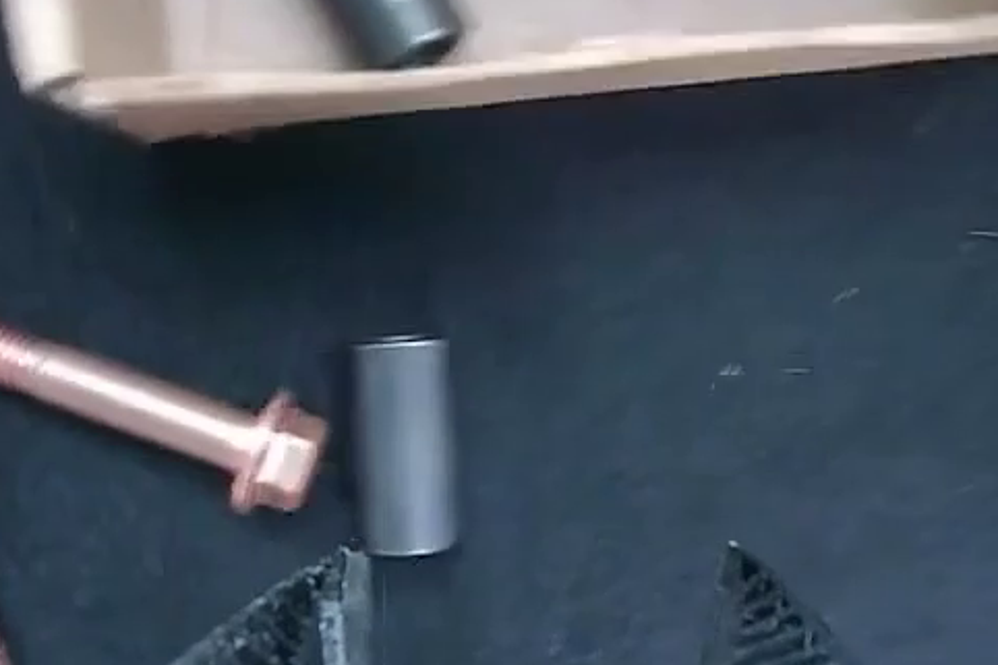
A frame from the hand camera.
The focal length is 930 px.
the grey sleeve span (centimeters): 3.7
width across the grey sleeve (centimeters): 1.7
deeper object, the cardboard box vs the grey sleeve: grey sleeve
